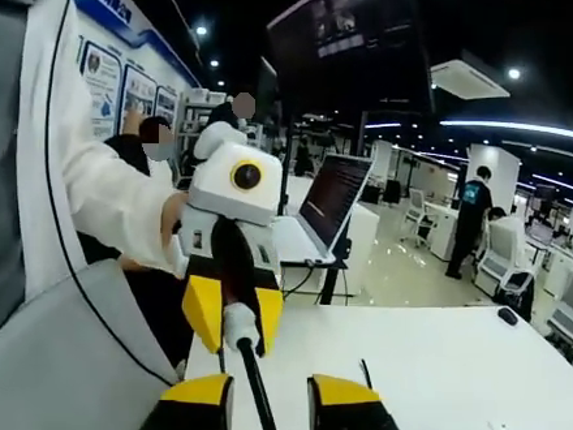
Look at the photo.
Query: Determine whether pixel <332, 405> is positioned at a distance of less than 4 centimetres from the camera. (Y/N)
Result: N.
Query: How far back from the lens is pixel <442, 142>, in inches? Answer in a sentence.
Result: From the viewpoint of this photo, pixel <442, 142> is 206.3 inches away.
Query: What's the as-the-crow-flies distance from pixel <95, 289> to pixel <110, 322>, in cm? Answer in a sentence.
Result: Measured in 3D, the distance from pixel <95, 289> to pixel <110, 322> is 4.6 centimetres.
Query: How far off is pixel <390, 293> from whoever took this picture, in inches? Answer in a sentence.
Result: The distance between the lens and pixel <390, 293> is 95.9 inches.
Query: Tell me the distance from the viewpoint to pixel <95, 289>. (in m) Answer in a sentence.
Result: Measured from the camera, pixel <95, 289> is 0.265 metres away.
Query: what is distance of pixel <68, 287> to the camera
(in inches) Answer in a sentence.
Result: Looking through the camera, pixel <68, 287> is about 8.9 inches away.
